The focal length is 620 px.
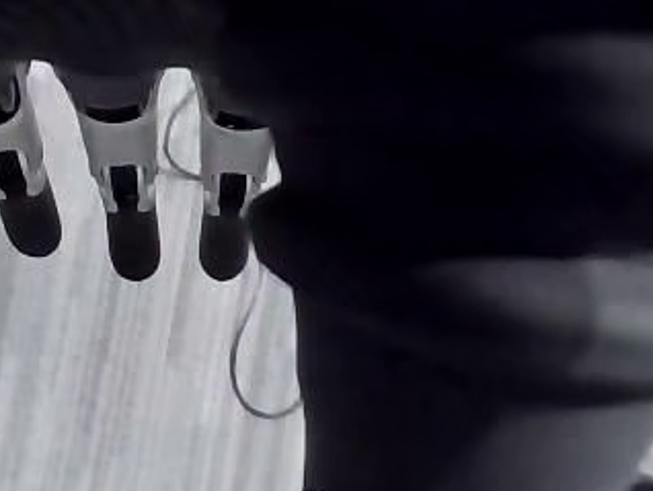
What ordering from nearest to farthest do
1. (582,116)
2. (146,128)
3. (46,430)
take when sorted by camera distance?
(582,116)
(146,128)
(46,430)

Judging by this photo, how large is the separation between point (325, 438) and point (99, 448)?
76.8cm

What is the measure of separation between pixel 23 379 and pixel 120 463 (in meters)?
0.178

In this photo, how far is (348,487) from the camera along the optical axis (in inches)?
3.13

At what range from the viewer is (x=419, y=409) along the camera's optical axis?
0.065 metres

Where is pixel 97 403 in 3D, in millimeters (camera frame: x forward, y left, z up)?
(749, 294, -201)

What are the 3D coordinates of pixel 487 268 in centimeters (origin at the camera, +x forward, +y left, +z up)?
(5.6, -1.4, -0.2)

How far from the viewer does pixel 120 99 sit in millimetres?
131

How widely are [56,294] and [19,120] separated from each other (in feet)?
2.110

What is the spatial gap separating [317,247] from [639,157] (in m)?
0.027

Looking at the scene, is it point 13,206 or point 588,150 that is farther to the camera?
point 13,206

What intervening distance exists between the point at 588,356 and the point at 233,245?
134mm

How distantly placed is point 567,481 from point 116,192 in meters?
0.143

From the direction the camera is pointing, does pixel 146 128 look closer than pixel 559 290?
No

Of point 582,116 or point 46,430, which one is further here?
point 46,430

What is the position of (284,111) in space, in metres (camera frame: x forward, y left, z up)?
(0.062, 0.004, 0.012)

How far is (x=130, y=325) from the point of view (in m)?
0.784

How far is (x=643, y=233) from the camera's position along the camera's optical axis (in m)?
0.058

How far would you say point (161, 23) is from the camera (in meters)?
0.077

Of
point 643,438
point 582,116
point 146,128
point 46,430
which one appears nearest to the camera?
point 582,116

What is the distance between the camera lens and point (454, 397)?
6.3 centimetres

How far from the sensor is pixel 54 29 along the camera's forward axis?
83 millimetres

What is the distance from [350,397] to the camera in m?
0.069
